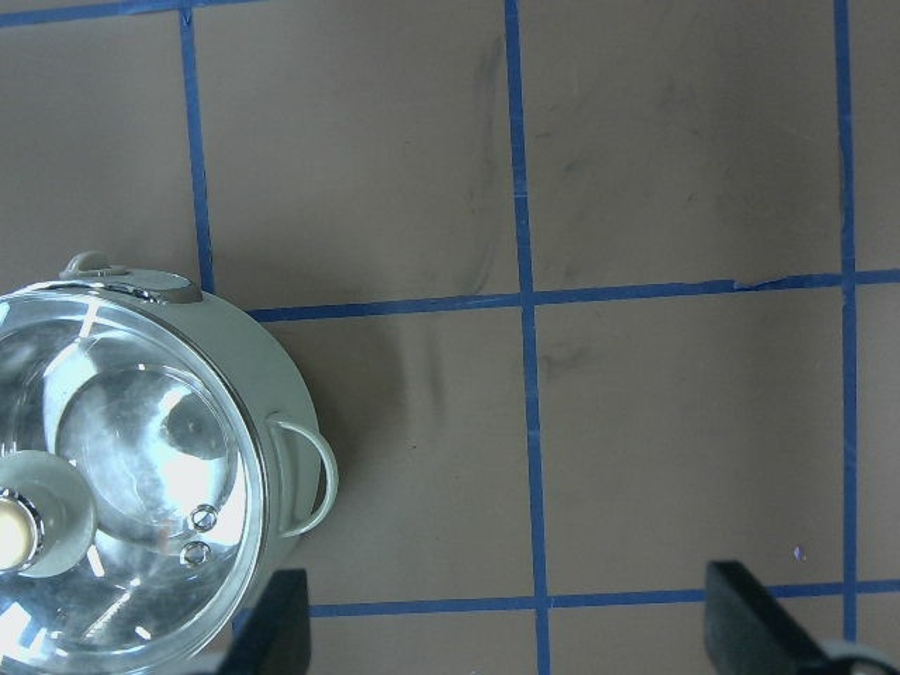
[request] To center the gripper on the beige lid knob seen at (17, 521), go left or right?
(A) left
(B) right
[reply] A
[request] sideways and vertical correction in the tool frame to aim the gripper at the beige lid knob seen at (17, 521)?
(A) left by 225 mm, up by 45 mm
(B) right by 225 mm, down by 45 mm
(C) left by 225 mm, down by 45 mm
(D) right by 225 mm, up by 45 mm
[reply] C
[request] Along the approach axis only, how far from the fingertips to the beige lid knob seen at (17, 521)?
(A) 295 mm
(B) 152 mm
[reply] B
